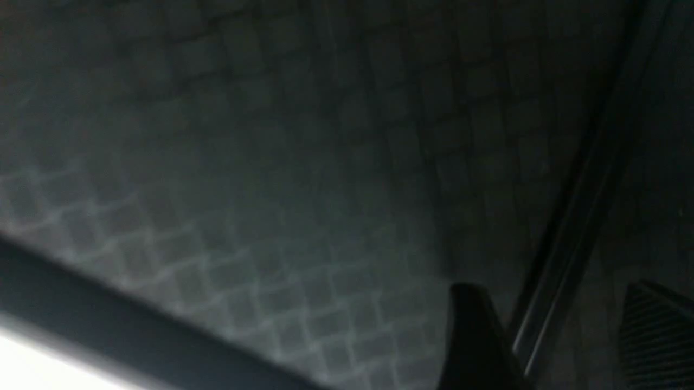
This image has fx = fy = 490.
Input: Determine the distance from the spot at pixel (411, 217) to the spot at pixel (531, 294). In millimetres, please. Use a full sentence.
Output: The 3D distance between the spot at pixel (411, 217) and the spot at pixel (531, 294) comes to 44 millimetres.
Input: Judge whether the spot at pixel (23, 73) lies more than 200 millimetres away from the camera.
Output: No
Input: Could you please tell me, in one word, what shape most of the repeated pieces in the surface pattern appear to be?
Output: Rectangular
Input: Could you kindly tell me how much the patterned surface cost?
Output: The photo can't show its price.
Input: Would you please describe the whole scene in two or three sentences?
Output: The photo is very dark and blurry, showing a grey surface with a woven or brick-like pattern. A dark bar runs diagonally on the right, and another dark band crosses the lower left beside a bright white corner. Black shapes, possibly parts of the gripper, stick up at the bottom right.
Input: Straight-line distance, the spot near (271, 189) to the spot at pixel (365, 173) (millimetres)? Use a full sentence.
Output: In the real scene, the spot near (271, 189) and the spot at pixel (365, 173) are separated by 26 millimetres, point to point.
